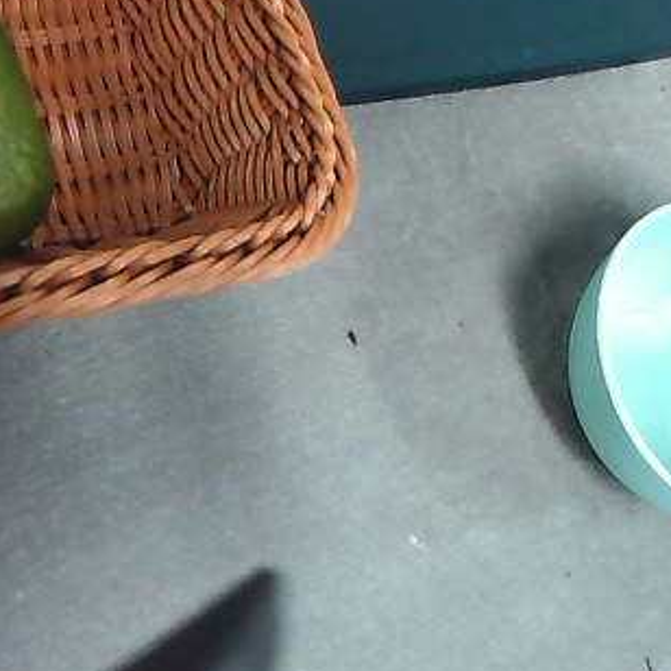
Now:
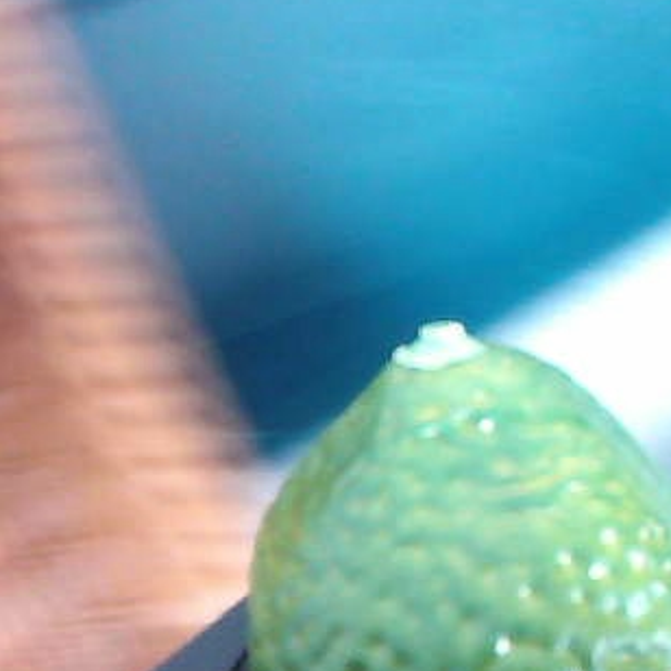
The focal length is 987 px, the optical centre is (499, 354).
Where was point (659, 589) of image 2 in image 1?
moved
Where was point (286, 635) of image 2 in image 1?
moved
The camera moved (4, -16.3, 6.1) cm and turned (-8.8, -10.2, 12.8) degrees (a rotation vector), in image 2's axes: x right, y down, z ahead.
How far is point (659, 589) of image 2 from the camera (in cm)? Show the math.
Match in image 1: it moved, so can't triangulate
Estimated depth ≈ 9.4 cm
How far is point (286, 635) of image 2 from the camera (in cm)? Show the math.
Match in image 1: it moved, so can't triangulate
Estimated depth ≈ 9.4 cm
